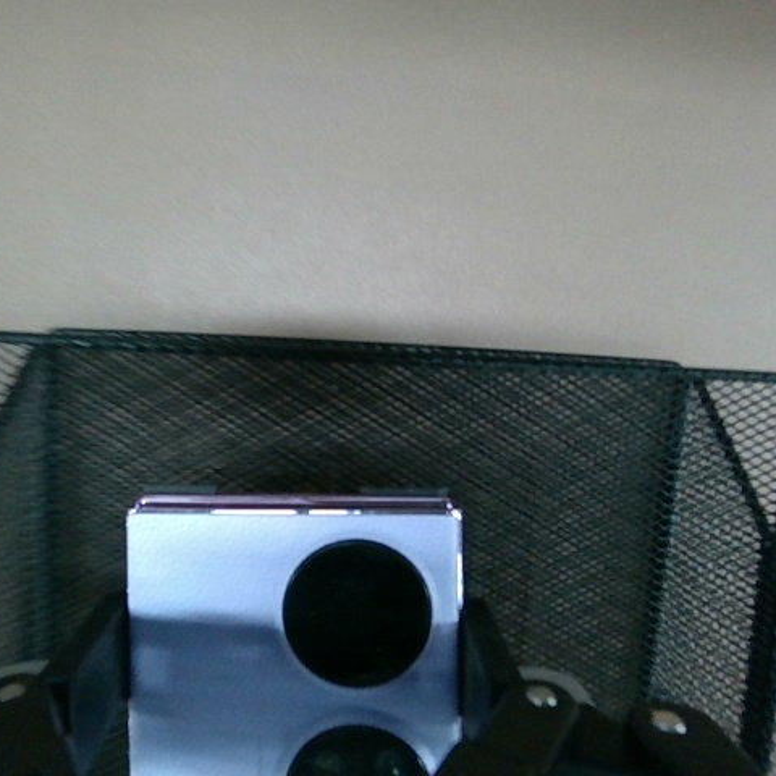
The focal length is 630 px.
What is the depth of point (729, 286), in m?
0.242
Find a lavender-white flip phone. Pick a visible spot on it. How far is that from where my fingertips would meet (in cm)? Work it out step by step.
Where the fingertips would meet: pixel (300, 618), depth ≈ 16.4 cm
Lavender-white flip phone: pixel (295, 623), depth ≈ 13.4 cm
Ahead = object depth − fingertip depth = 13.4 − 16.4 = -3.0 cm
Right of the fingertips ≈ 0.1 cm
Down from the fingertips ≈ -1.0 cm
Total distance = √(ahead² + right² + down²) = √((-3.0)² + 0.1² + (-1.0)²) = 3.2 cm
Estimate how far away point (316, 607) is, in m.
0.134
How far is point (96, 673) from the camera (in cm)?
12.7
